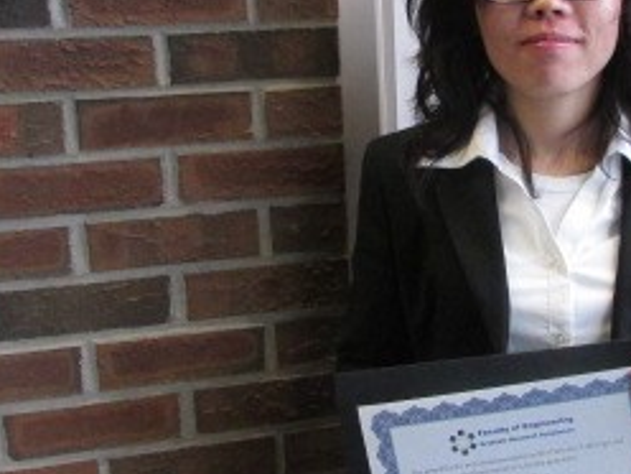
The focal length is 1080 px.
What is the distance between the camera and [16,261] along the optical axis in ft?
3.84

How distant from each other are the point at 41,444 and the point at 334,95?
0.49 metres

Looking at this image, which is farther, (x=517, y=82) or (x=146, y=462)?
(x=146, y=462)

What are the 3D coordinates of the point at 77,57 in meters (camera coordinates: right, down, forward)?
(-0.24, -0.18, 1.14)

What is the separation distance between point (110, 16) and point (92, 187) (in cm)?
18

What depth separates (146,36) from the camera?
1.14 m

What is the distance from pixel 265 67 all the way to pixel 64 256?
0.29 meters

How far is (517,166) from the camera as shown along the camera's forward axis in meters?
1.11

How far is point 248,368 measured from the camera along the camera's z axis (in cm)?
124

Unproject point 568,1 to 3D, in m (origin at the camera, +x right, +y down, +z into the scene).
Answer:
(0.24, -0.22, 1.00)

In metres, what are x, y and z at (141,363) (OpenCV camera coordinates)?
(-0.19, 0.14, 1.22)

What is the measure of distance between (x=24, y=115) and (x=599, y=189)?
589mm

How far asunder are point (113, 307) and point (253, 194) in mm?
189

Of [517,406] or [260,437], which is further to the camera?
[260,437]

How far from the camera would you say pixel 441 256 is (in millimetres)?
1091

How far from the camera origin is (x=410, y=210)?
1.11 m

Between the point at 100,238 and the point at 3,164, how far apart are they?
121 millimetres

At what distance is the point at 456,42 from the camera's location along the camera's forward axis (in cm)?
112

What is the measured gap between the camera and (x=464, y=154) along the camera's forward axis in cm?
109

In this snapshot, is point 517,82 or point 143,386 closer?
point 517,82

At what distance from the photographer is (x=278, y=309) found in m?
1.23
